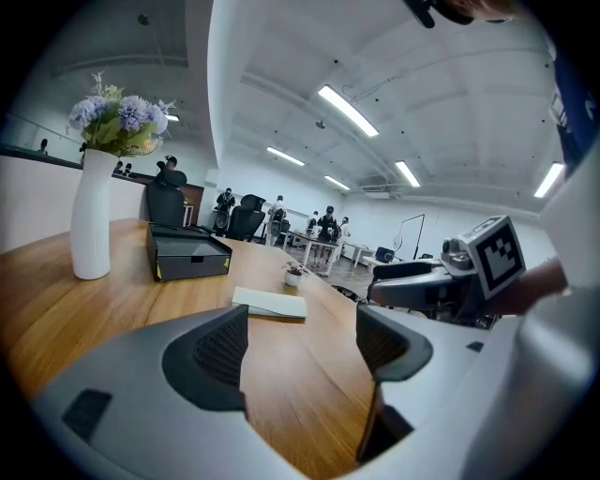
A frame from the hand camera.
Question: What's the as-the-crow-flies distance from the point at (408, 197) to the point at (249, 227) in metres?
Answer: 5.00 m

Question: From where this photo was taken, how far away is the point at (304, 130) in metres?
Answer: 3.23 m

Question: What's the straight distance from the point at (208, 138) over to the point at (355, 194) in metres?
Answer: 5.65 m

